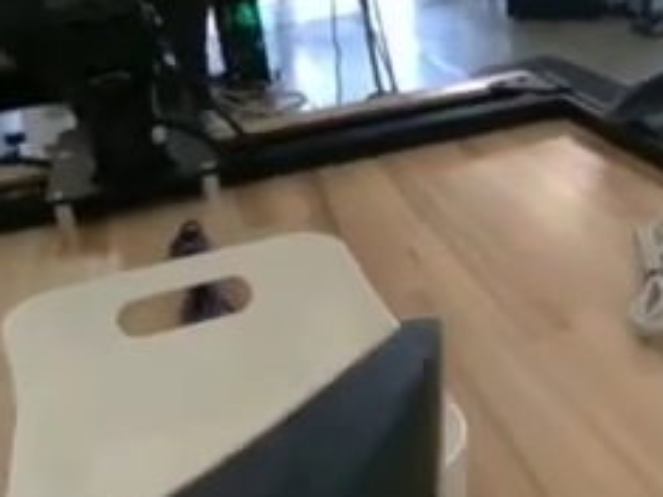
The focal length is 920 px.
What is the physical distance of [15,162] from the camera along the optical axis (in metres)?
0.862

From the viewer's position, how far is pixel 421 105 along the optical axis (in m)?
0.866

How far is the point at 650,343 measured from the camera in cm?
45.6

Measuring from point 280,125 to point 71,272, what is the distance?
0.271 metres

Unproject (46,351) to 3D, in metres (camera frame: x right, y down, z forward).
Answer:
(-0.118, 0.043, 0.419)

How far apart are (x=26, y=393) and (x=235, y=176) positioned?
1.341ft

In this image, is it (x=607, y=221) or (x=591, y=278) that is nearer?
(x=591, y=278)

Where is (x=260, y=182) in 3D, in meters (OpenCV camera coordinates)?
(-0.055, -0.056, 0.782)

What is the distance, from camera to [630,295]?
1.662 ft

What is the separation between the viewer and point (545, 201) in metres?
0.651

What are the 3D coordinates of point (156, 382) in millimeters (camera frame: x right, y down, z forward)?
(-78, 61, 448)

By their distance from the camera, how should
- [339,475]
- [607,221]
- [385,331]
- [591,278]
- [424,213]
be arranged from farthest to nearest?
[424,213] > [607,221] > [591,278] > [385,331] > [339,475]

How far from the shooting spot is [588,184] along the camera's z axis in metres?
0.669

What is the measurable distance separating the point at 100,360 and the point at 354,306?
11.8 cm

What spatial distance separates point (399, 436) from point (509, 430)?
1.141 feet

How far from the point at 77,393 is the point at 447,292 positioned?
213mm

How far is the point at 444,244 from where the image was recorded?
1.999 feet

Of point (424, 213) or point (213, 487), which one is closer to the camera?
point (213, 487)

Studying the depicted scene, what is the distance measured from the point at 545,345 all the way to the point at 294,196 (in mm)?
318

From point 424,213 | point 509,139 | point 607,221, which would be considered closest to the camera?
point 607,221

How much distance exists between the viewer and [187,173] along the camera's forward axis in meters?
0.761

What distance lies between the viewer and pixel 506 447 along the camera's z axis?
0.398 m
